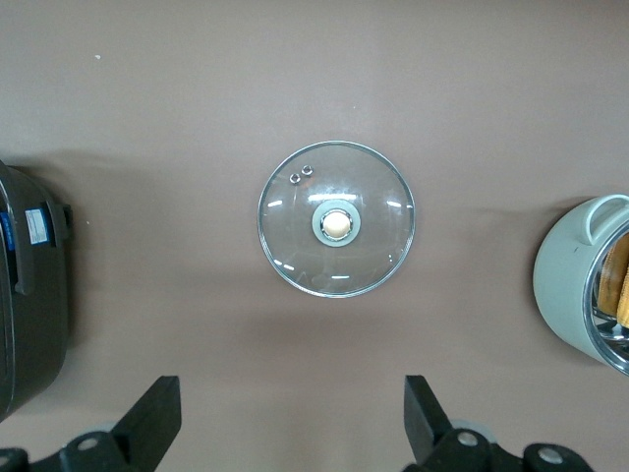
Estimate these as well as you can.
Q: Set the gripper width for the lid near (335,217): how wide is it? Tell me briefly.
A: About 24.0 centimetres across.
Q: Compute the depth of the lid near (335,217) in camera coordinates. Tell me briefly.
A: Maybe 57.2 centimetres.
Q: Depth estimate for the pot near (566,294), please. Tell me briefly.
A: Its depth is about 51.0 centimetres.
